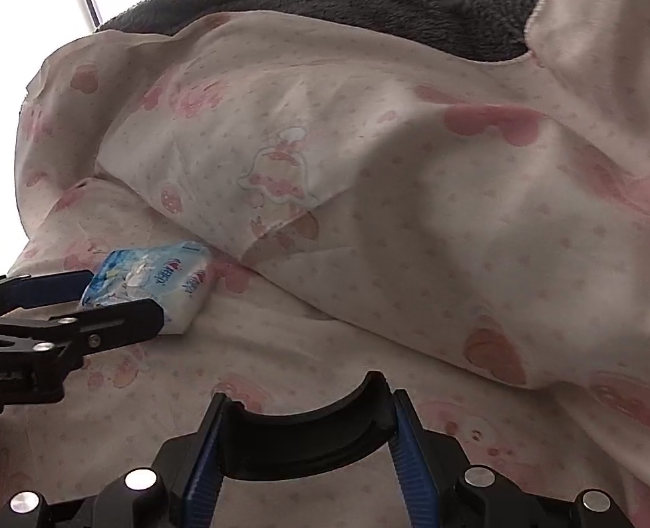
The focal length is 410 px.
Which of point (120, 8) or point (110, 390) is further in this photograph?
point (120, 8)

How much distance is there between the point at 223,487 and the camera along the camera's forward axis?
13.4 cm

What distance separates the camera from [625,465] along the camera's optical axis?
93mm

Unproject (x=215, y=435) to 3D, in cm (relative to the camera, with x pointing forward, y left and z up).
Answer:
(9.2, 2.7, -4.2)

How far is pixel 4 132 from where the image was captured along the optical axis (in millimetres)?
1154

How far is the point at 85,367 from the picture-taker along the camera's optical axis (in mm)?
187

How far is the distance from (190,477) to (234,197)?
0.162 metres

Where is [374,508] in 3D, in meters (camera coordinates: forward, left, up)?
(0.120, -0.018, -0.082)

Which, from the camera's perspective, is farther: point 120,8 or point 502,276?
point 120,8

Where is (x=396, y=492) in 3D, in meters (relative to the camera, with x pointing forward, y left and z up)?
(0.124, -0.025, -0.078)

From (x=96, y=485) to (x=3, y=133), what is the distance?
5.376 feet

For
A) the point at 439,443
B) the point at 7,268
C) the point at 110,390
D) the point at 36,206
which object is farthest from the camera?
the point at 7,268

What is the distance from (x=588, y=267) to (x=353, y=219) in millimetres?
91

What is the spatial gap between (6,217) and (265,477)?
1579mm

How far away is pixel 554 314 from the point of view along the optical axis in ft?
0.362

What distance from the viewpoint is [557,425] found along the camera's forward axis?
137 mm

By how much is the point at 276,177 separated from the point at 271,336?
0.245 feet

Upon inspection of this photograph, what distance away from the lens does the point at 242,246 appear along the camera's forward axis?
0.219 meters

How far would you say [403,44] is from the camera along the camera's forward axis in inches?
8.40

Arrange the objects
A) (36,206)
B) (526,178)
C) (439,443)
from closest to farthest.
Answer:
(439,443) → (526,178) → (36,206)

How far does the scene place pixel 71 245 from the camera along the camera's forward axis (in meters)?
0.286

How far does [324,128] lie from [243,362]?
0.112 meters

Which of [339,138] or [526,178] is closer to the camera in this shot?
[526,178]
